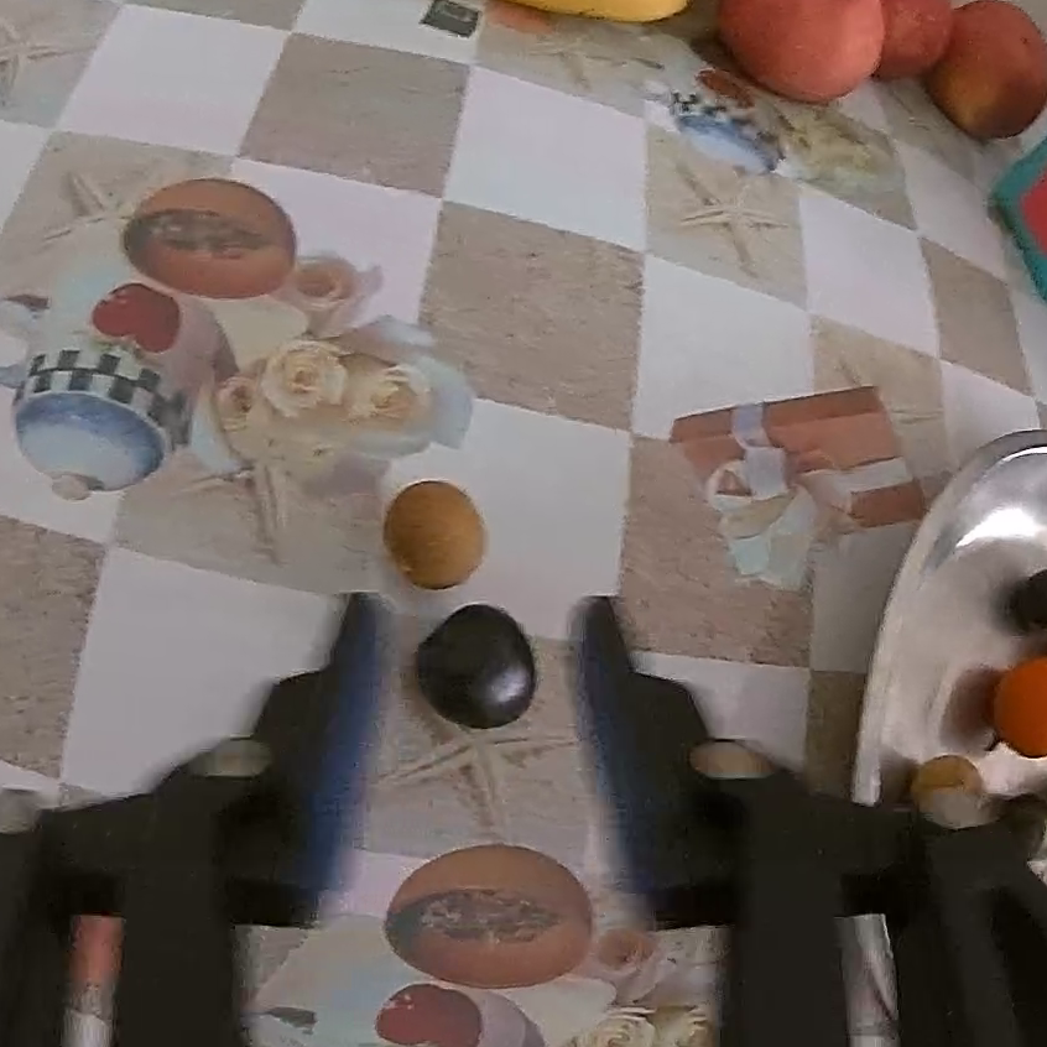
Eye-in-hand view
is the small brown egg-shaped fruit at pixel (433, 530) thinner than 1 centimetre across
Return a boolean.
false
Can you measure the orange at pixel (1038, 703) to the small brown egg-shaped fruit at pixel (433, 530)? Give it in centimeters. A rough figure will do. Spell it out.
twenty-one centimetres
